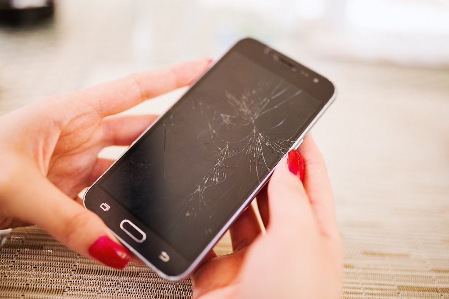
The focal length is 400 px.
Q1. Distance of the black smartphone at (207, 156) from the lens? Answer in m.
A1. It's about 0.204 m away.

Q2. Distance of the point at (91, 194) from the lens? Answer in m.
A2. It's about 0.193 m away.

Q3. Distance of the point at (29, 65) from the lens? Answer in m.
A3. It's about 0.280 m away.

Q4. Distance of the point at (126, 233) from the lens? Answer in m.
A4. It's about 0.184 m away.

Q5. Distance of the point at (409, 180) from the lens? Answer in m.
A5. It's about 0.235 m away.

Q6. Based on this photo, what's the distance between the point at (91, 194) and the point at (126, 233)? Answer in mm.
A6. Straight line: 28 mm.

